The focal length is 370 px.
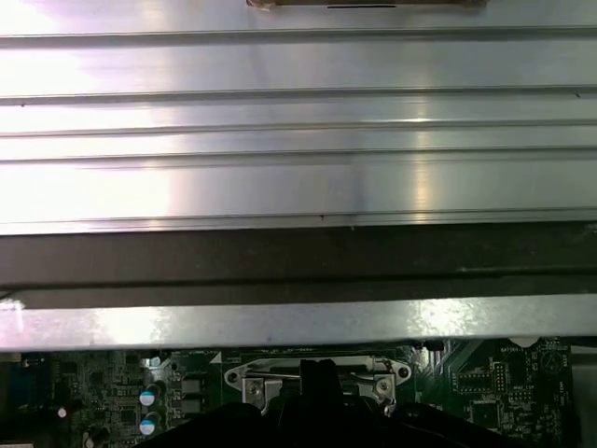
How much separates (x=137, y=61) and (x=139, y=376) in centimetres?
19.3

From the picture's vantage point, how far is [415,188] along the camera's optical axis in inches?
9.65

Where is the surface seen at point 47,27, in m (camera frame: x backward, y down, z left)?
(-0.234, -0.129, 0.161)

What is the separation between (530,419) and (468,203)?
13.2 cm

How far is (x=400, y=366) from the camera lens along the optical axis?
0.667 ft

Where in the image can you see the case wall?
(298, 257)

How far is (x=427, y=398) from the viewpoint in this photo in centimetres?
20.3

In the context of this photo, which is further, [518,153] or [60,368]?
[518,153]

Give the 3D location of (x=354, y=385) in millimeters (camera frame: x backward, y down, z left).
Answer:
(-198, 85, -30)

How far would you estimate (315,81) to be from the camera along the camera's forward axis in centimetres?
23.7

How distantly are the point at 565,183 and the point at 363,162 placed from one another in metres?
0.138

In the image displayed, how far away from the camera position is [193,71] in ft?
0.772

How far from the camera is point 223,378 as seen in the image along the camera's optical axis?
20.3 cm

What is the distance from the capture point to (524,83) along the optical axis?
23.9cm

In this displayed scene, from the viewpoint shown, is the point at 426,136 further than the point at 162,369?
Yes

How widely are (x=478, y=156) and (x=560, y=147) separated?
0.179ft

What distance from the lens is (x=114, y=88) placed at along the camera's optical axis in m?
0.234
